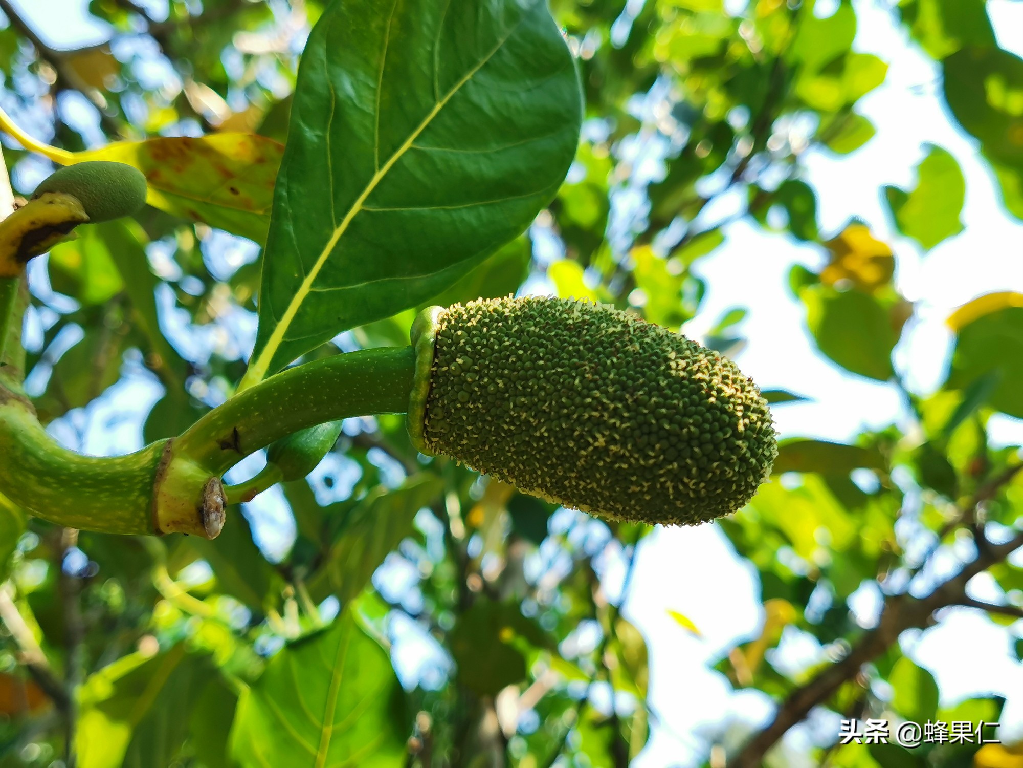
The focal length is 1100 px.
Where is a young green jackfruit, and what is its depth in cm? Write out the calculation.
Position in the image: (590, 407)
Edge pixels: (418, 361), (771, 460)
Apparent size = √((771 - 418)² + (460 - 361)²) = 367 px
Actual size ≈ 7.2 cm
Distance = focal length × actual size / apparent size = 1100 × 7.2 / 367 = 21.6 cm
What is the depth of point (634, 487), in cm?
21.3
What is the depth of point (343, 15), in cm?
24.9
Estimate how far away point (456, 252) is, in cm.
25.8
